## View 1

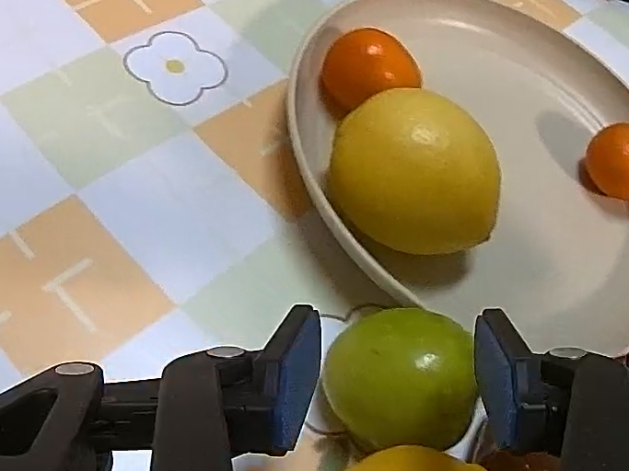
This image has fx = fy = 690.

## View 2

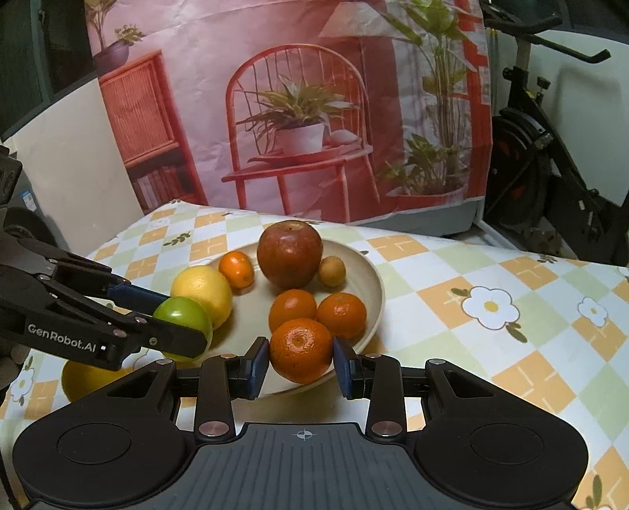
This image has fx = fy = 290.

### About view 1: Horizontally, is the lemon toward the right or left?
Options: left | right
right

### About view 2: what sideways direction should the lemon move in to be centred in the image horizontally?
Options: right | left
right

